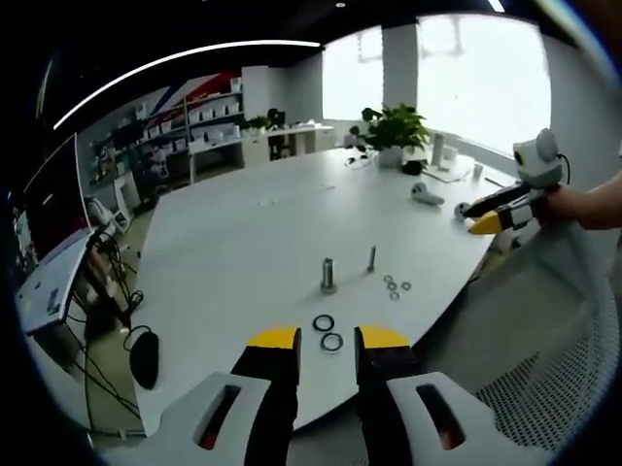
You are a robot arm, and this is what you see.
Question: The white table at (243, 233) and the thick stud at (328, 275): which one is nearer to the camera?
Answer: Going with the thick stud.

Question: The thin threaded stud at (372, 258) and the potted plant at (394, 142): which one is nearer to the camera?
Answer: Going with the thin threaded stud.

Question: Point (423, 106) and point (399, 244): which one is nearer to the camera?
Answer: Going with point (399, 244).

